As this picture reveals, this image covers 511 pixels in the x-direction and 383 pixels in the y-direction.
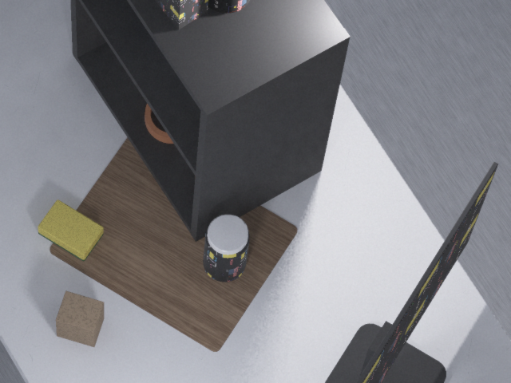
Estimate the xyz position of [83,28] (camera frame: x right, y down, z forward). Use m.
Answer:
(-0.296, -0.281, 4.048)

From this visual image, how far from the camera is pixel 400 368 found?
396.5cm

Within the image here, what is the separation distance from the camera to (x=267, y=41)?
3.598 metres

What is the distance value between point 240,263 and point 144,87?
13.74 inches

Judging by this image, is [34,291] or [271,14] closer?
[271,14]

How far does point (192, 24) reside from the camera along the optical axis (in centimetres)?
360.2

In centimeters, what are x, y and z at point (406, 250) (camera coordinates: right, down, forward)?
(26.1, 10.3, 405.7)

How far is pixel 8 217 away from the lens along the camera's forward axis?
403.9 cm

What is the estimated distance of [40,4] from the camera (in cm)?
419.6

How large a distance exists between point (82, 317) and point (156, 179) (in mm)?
315

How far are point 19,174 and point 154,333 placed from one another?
372 mm

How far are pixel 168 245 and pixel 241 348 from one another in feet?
0.729

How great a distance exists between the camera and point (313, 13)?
362.0 cm

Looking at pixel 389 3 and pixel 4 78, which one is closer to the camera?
pixel 4 78

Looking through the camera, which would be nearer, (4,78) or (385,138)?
(4,78)

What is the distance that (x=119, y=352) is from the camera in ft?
12.987

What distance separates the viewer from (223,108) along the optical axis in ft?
11.684

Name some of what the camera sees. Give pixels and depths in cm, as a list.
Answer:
- box [80,318]: 388.6 cm
- sponge [70,230]: 400.0 cm
